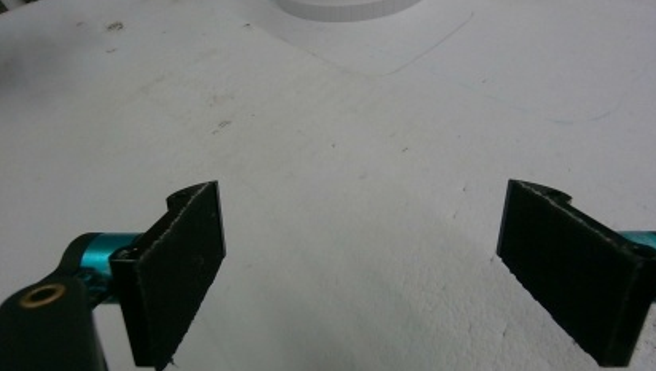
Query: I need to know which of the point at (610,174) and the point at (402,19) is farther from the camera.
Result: the point at (402,19)
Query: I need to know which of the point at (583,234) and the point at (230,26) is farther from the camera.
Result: the point at (230,26)
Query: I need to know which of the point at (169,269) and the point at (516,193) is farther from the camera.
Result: the point at (516,193)
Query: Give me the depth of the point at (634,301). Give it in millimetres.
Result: 64 millimeters
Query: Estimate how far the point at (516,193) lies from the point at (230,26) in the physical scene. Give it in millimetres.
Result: 327 millimeters
